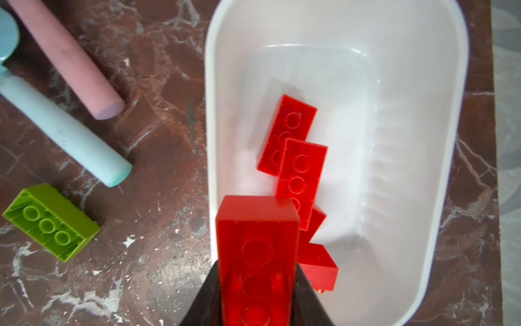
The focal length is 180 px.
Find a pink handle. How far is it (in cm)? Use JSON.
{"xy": [78, 70], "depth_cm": 14.2}
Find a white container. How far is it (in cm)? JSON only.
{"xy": [371, 60], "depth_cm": 16.6}
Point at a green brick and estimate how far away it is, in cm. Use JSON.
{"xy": [44, 214], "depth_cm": 16.7}
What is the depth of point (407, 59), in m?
0.142
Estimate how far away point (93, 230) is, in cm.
17.7
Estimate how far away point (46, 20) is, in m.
0.135
